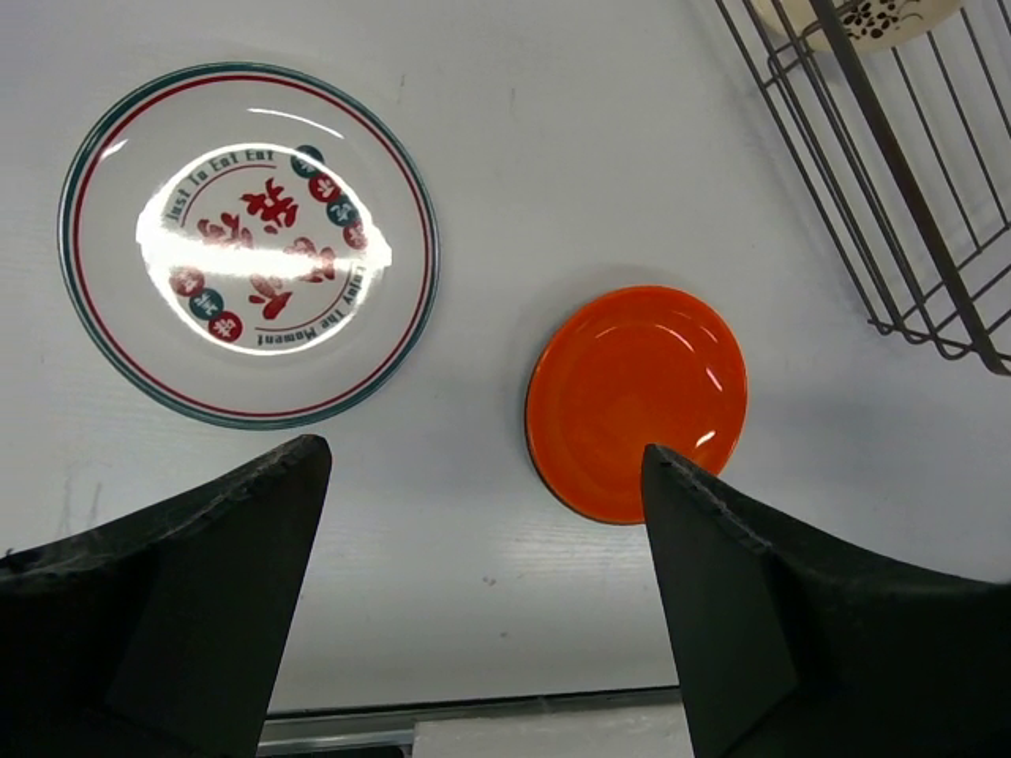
To get the rack at pixel (901,106) out of the picture by the longest sideways route, do I slide it left or right?
Answer: left
If you stood behind the camera looking the way it points, which hand would be on the side of the cream plate at pixel (879,24): left or right?
Answer: right
